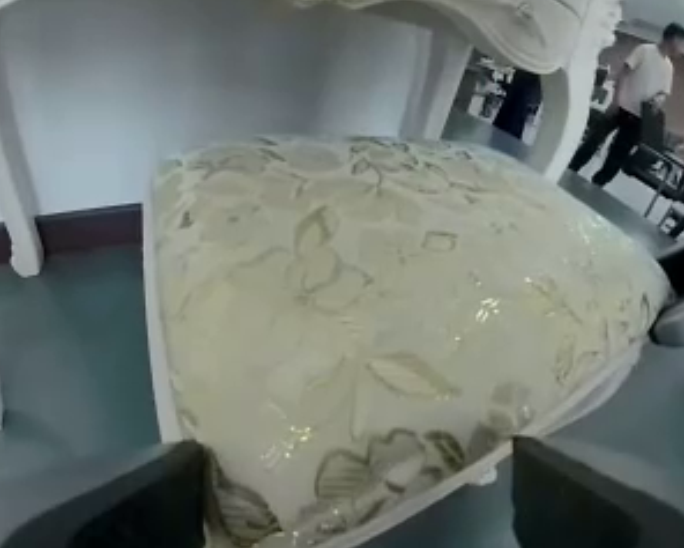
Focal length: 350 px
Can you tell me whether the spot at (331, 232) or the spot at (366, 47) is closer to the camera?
The spot at (331, 232).
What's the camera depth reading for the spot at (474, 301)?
12.3 cm.
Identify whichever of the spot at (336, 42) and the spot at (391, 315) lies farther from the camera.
The spot at (336, 42).
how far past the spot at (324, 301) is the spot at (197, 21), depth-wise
42.6 cm.
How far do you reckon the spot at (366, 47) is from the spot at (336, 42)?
7.4 cm.
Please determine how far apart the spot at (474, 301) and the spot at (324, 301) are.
5.6 cm.
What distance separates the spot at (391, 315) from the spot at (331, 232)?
4.1 cm.
